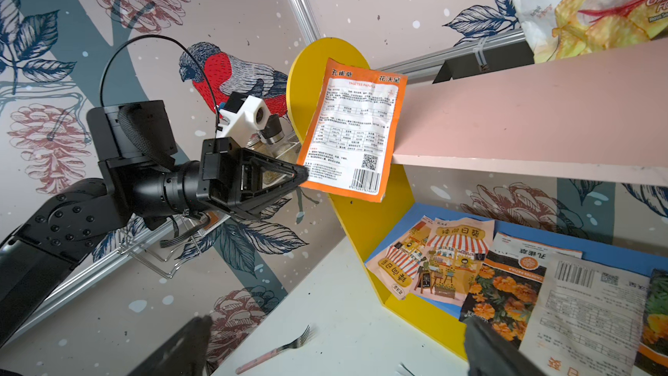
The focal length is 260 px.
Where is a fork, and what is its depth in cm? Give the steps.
Pixel: (297, 343)
Endpoints: (249, 369), (310, 332)
Span in pixels = sqrt((310 - 249)^2 + (369 - 332)^2) = 71 px
Physical span ≈ 17.0 cm
Depth = focal length * physical span / span in pixels = 260 * 17.0 / 71 = 62.3 cm
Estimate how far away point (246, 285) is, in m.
0.774
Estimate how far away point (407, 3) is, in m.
0.551
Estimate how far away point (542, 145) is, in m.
0.198
